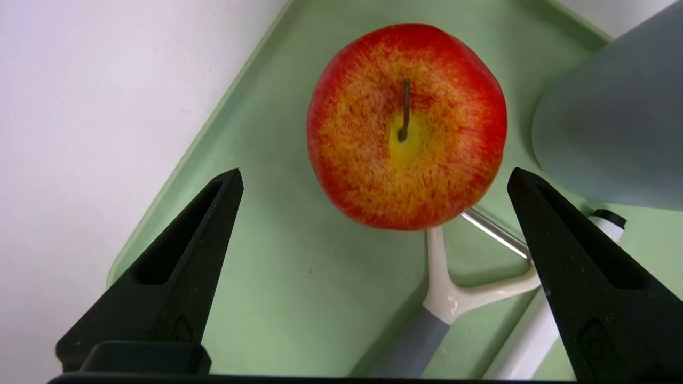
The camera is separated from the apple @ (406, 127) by 12 centimeters.
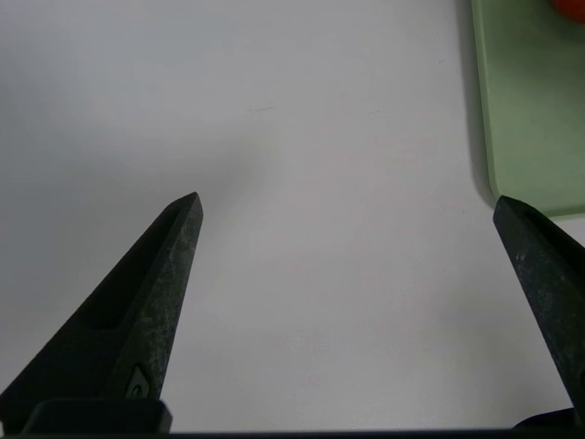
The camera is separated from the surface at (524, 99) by 27 centimeters.
